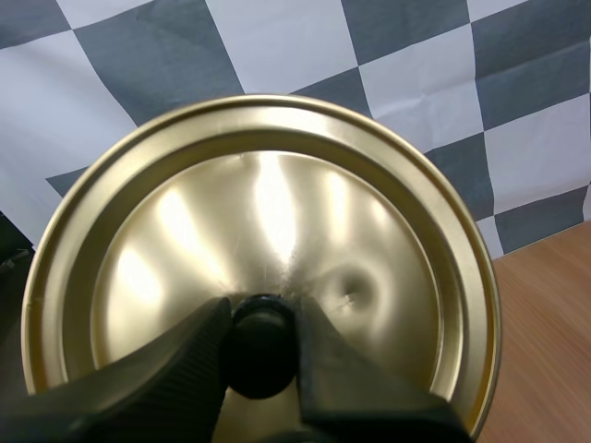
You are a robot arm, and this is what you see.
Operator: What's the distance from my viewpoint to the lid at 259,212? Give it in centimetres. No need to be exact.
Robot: Approximately 15 cm.
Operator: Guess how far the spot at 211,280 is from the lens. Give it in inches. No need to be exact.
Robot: Approximately 6 in.
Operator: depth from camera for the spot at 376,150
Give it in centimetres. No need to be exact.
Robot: Approximately 15 cm.
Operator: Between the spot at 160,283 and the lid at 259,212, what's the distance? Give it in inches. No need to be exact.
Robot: Approximately 2 in.
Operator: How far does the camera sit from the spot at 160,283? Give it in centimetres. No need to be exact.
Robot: Approximately 15 cm.
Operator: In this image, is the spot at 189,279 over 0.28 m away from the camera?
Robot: No.
